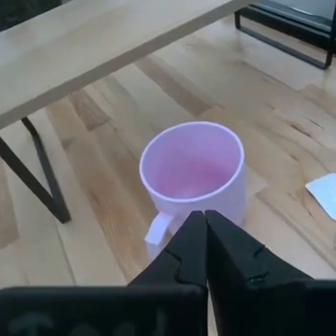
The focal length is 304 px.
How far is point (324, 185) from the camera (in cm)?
30.5
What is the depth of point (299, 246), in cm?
27.2
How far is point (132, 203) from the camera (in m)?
0.34
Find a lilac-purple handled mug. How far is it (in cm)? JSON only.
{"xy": [191, 177], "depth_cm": 31.0}
